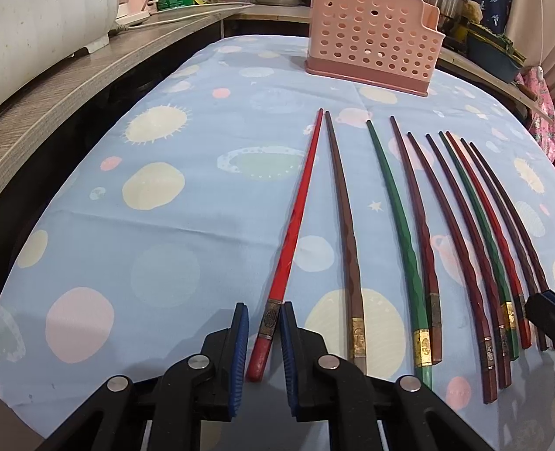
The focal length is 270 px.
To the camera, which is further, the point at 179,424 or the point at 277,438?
the point at 277,438

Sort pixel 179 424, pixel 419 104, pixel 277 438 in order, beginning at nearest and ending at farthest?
pixel 179 424 → pixel 277 438 → pixel 419 104

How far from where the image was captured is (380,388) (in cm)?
6.4

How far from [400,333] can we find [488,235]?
119 millimetres

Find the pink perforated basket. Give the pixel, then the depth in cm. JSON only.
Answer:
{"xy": [372, 46], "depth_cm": 27.4}

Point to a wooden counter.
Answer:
(22, 132)

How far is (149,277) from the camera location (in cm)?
13.3

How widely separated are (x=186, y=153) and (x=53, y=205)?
0.122 metres

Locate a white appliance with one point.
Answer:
[1, 23]

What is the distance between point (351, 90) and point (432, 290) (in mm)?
254

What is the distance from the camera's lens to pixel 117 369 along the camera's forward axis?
0.099 meters

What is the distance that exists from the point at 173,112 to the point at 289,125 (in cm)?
11.7

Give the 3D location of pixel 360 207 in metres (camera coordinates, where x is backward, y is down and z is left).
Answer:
(-0.172, -0.012, -0.055)

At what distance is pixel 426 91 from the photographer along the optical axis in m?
0.318

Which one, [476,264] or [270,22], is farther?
[270,22]

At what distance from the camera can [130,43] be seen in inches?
9.85

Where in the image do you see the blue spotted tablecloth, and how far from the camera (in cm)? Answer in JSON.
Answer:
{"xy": [175, 219], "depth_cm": 15.8}

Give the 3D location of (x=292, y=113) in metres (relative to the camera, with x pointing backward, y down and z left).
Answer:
(-0.240, -0.107, -0.015)

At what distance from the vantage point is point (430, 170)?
19.9 cm

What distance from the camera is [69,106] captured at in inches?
6.14

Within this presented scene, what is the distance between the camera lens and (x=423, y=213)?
6.59 inches
